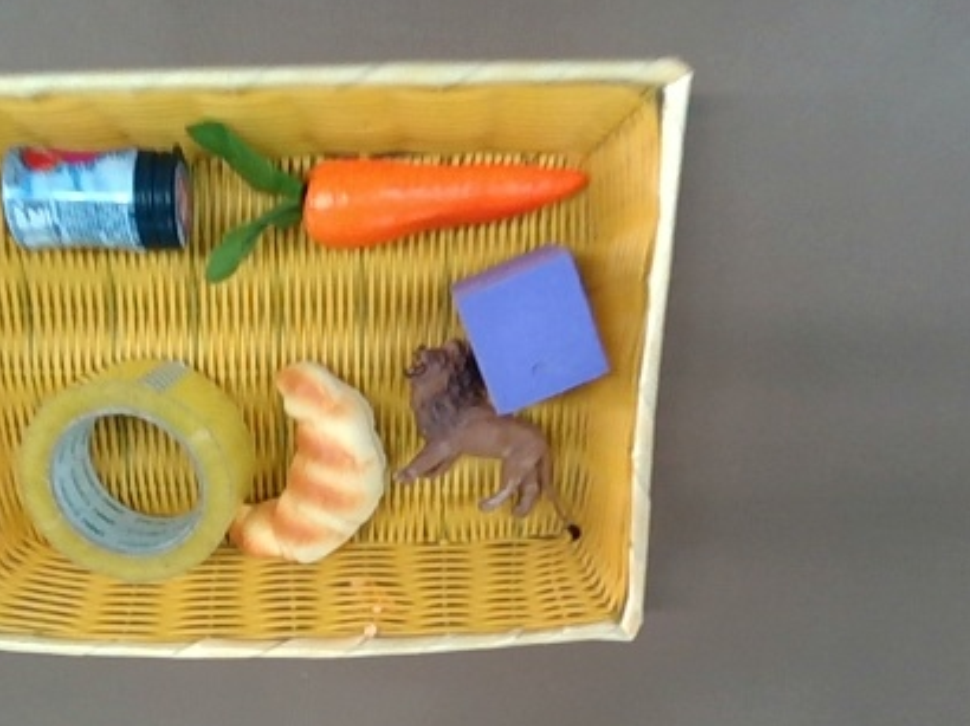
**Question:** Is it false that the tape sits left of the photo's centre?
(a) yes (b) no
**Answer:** b

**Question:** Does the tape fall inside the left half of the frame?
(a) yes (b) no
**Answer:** a

